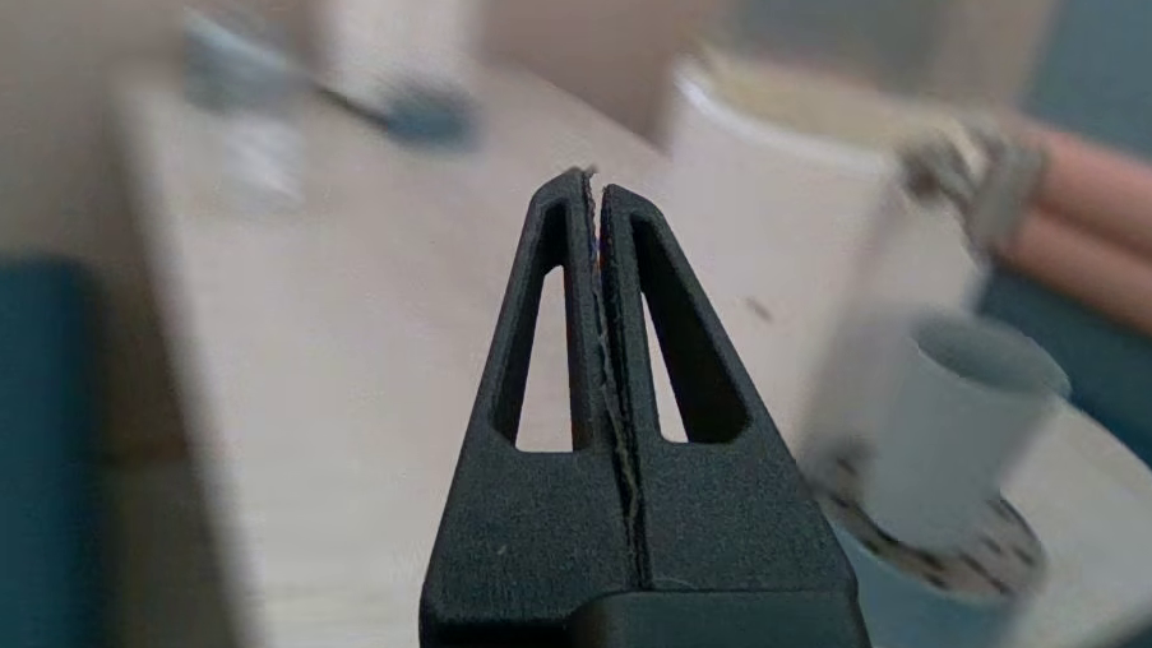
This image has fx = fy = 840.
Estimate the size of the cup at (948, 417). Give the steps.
Actual size ≈ 12.5 cm
Edge pixels: (877, 523), (1009, 328)
Size in the image = √((1009 - 877)² + (523 - 328)²) = 235 px
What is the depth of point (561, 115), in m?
1.200
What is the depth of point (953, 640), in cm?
42.3
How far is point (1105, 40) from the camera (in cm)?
108.6
